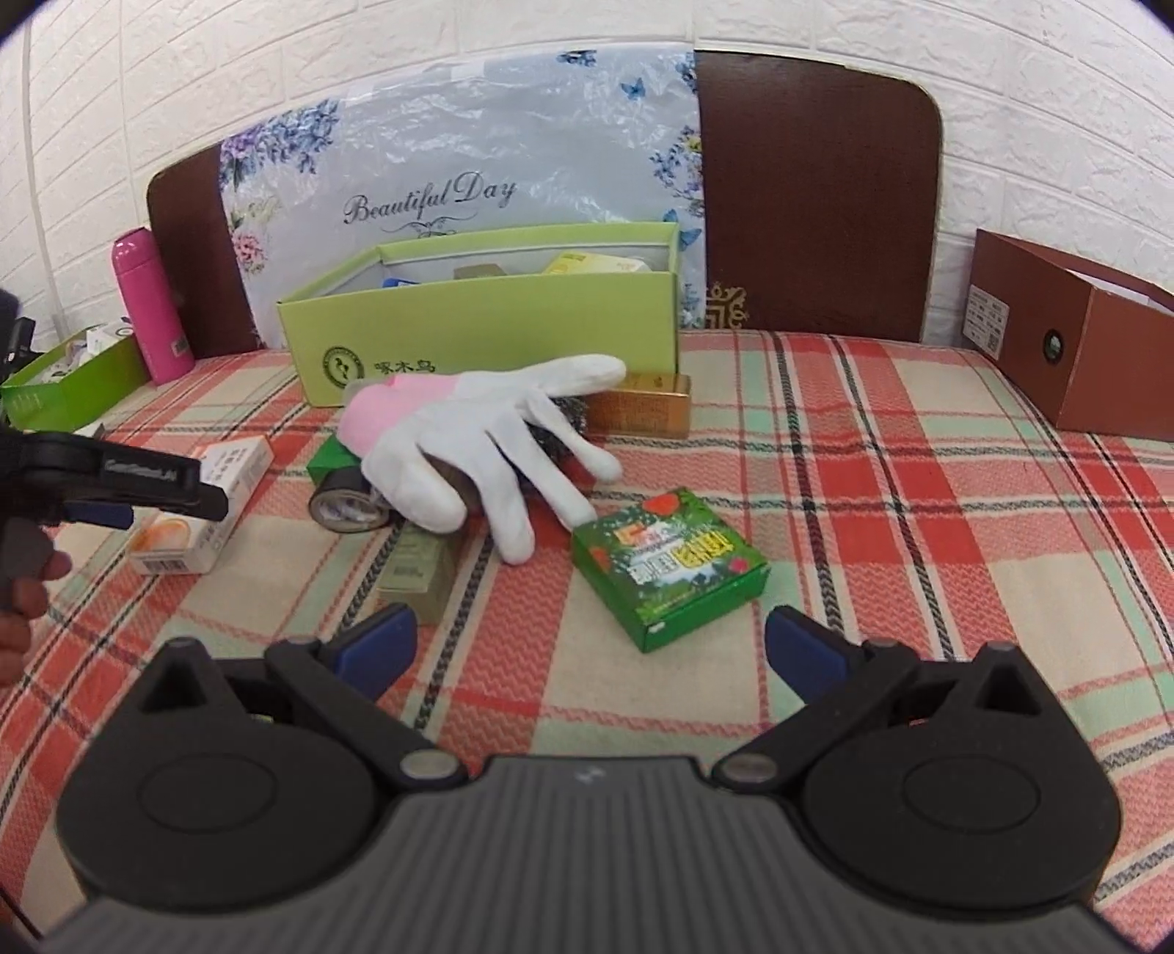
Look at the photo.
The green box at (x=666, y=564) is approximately 6.2 centimetres in width.
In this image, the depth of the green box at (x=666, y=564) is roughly 21.1 centimetres.
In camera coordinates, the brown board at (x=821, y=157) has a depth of 35.9 centimetres.
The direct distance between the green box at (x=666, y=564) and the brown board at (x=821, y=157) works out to 36.4 centimetres.
